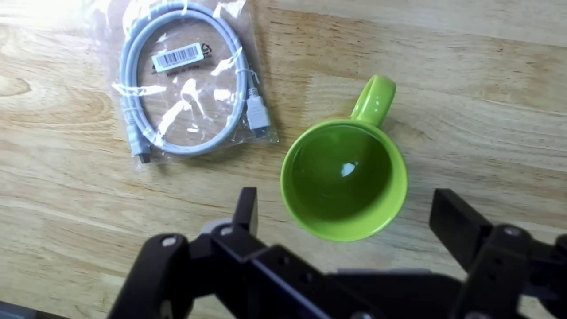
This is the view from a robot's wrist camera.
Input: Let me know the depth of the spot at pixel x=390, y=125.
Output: 30.1 centimetres
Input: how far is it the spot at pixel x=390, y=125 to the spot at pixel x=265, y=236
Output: 16.8 centimetres
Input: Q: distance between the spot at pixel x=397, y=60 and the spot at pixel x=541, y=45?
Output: 11.7 centimetres
